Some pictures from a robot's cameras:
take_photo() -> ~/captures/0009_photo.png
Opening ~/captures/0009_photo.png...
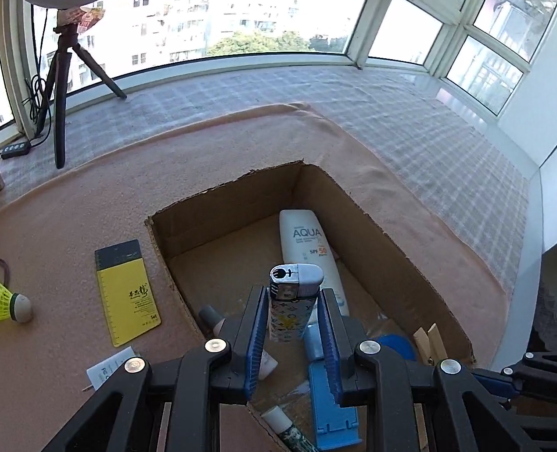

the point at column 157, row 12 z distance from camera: 354 millimetres
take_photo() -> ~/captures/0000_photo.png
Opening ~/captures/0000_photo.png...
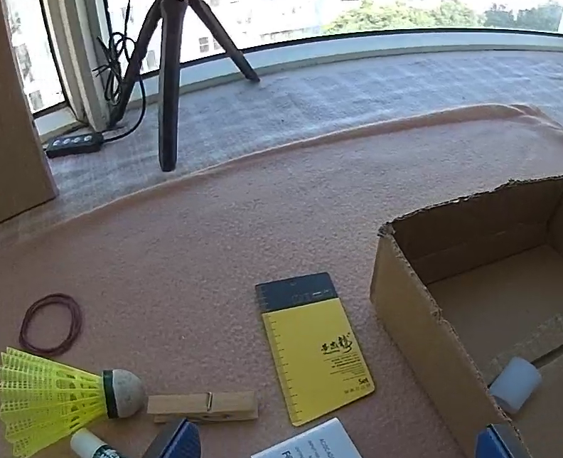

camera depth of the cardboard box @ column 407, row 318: 213 millimetres
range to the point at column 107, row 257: 314 millimetres
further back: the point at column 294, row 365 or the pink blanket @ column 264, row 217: the pink blanket @ column 264, row 217
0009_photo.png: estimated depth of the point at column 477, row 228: 379 millimetres
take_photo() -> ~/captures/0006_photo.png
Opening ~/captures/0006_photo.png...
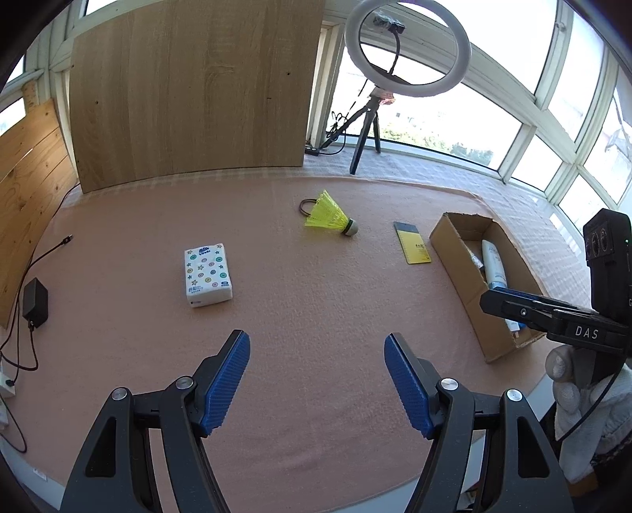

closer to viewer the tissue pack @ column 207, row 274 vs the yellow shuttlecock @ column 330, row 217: the tissue pack
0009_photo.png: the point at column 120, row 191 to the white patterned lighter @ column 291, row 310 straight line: 257 millimetres
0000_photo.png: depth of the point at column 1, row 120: 326 millimetres
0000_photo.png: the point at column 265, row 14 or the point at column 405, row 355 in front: the point at column 405, row 355
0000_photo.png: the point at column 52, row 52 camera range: 434 millimetres
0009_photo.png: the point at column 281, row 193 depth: 283 millimetres
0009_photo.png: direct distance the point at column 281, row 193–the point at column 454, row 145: 553 millimetres
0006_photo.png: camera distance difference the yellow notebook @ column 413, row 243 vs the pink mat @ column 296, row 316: 118 millimetres
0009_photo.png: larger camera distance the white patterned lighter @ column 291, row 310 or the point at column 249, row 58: the point at column 249, row 58
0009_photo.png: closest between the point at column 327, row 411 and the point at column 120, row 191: the point at column 327, row 411
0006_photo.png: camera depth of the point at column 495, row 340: 265 millimetres
